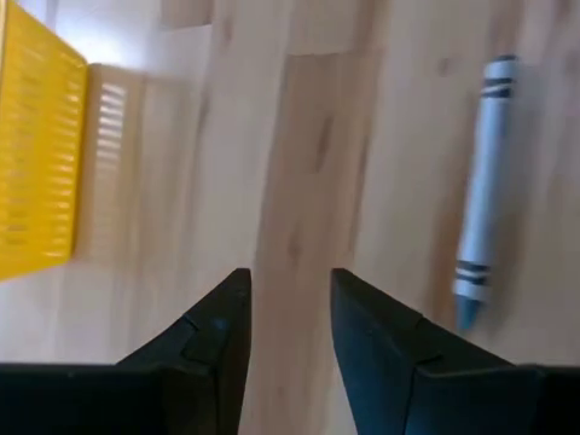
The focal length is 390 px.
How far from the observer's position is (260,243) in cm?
17.4

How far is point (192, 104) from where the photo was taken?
195 millimetres

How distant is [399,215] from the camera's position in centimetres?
15.0

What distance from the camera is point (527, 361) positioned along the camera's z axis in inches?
5.13

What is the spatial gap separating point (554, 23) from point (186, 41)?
156 millimetres

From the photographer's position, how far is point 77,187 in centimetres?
22.9

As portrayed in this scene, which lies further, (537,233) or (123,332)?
(123,332)

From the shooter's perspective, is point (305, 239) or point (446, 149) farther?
point (305, 239)

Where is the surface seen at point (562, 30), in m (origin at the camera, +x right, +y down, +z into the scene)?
(0.086, -0.059, 0.131)

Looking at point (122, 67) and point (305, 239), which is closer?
point (305, 239)

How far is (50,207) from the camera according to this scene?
0.685 feet

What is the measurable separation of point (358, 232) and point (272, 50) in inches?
3.58

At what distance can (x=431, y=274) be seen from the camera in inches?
5.66

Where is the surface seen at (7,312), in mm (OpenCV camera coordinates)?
(-199, 67, 258)

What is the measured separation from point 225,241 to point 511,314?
0.116m

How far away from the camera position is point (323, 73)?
166 mm

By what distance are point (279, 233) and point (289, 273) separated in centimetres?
1.8

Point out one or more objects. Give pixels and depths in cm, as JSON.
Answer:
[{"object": "grey crayon", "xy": [482, 191], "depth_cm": 13.3}]
